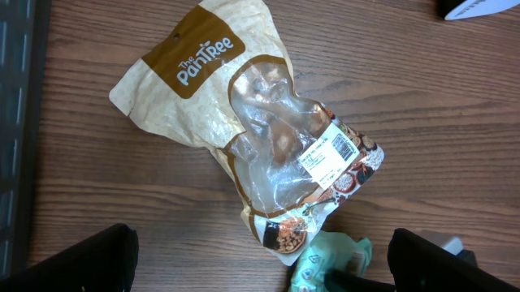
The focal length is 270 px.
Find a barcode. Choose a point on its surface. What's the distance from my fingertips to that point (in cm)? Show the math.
Where the fingertips would meet: at (258, 239), depth ≈ 9.5 cm
Barcode: at (344, 146), depth ≈ 23.5 cm
Forward = object depth - fingertip depth = 23.5 - 9.5 = 14.0 cm
Right of the fingertips ≈ 7.5 cm
Down from the fingertips ≈ -3.4 cm
Distance = sqrt(forward^2 + right^2 + down^2) = sqrt(14.0^2 + 7.5^2 + (-3.4)^2) = 16.2 cm
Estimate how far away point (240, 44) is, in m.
0.211
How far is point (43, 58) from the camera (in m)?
0.214
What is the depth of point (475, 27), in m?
0.291
